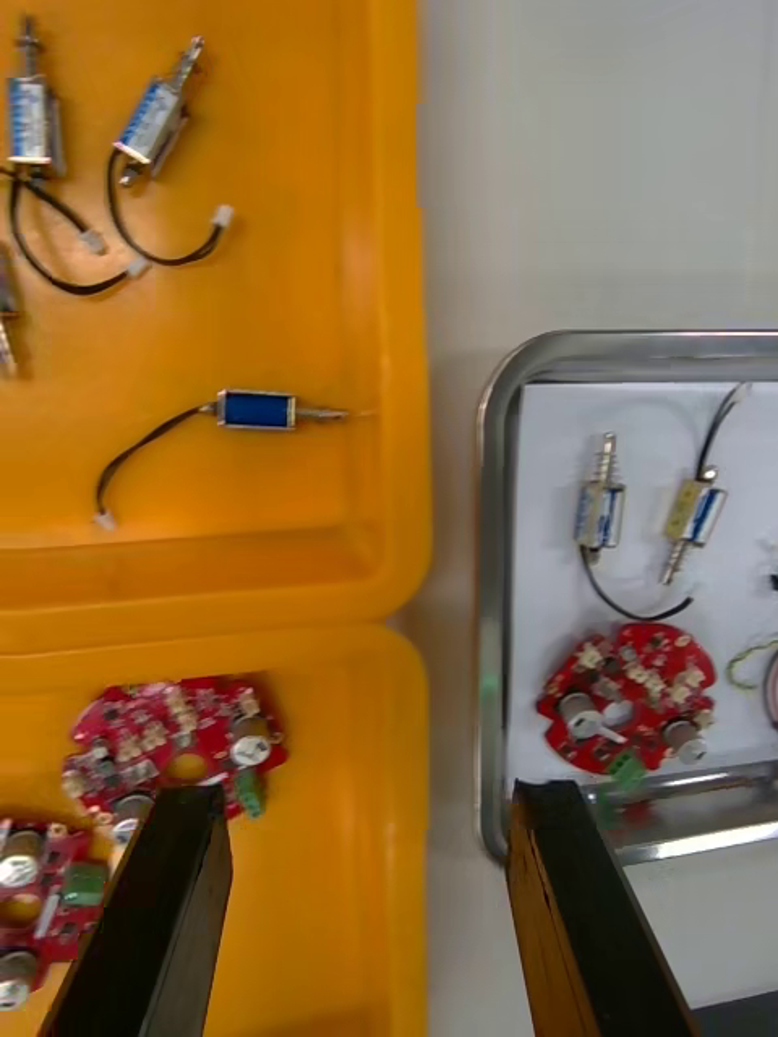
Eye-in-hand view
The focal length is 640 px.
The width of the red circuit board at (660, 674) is 0.088 meters.
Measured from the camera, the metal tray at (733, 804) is 0.334 meters away.
